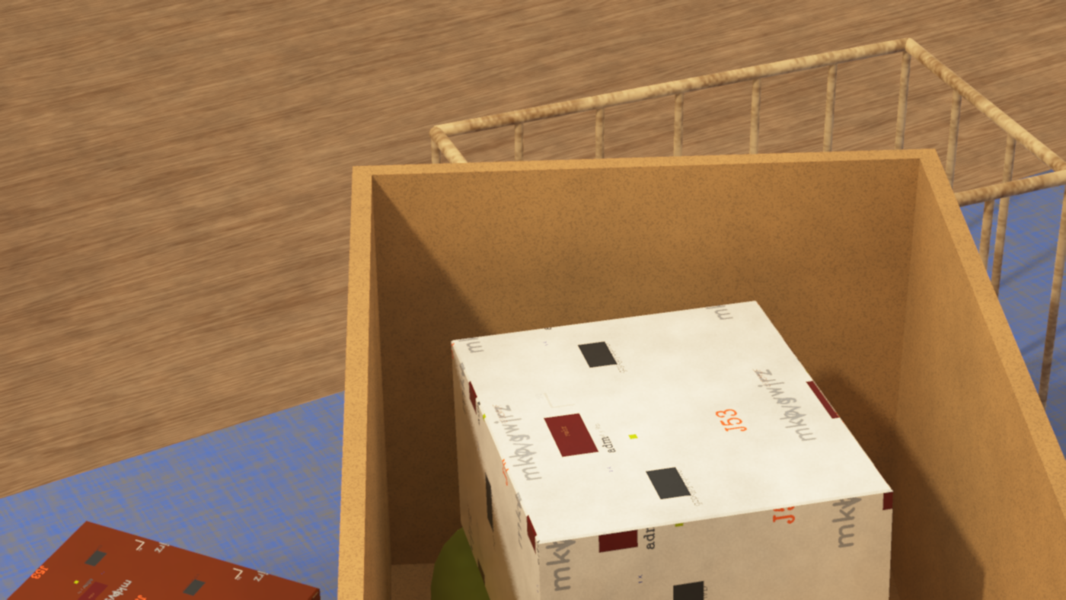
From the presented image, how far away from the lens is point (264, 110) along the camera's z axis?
3.382m

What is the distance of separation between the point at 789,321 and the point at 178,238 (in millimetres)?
2082

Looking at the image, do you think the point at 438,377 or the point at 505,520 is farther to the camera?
the point at 438,377

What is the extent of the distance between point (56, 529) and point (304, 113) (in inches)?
88.23

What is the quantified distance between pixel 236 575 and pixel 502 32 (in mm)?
2642

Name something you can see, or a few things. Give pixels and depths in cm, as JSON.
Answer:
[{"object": "box", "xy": [662, 465], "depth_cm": 90.1}]

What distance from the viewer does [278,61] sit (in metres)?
3.522

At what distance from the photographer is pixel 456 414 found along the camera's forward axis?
101.5cm

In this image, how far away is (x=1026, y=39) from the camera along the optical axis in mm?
3565

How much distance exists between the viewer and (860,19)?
3.633 metres

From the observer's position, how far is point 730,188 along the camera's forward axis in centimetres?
103.5

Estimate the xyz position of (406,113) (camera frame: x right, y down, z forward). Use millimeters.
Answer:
(-183, -270, 3371)

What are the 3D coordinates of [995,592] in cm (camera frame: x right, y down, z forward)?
(18.2, 11.5, 91.4)

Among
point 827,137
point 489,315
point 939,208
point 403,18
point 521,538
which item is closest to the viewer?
point 521,538

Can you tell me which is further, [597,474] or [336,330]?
[336,330]

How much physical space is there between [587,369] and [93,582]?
0.238 m

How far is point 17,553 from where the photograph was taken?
1.151m

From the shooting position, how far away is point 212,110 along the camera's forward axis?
11.102 feet
